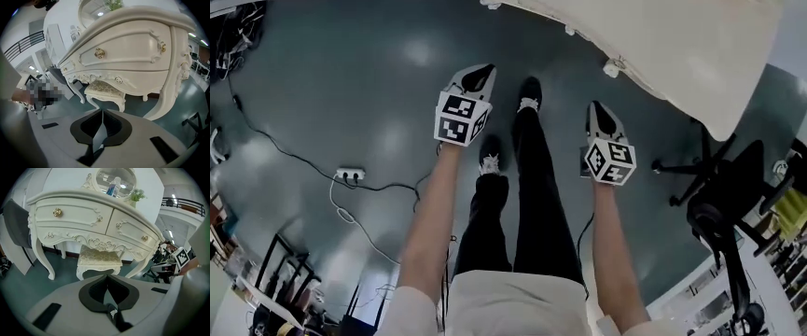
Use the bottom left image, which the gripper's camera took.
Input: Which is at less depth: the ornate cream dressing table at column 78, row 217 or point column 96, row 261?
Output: the ornate cream dressing table at column 78, row 217
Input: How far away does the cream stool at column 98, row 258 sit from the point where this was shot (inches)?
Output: 13.8 inches
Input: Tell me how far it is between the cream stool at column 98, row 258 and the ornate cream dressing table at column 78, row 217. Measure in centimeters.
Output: 27.2 centimeters
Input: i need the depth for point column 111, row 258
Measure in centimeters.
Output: 39.2 centimeters
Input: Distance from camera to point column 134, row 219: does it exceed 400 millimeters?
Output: no
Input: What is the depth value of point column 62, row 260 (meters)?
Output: 0.631 meters
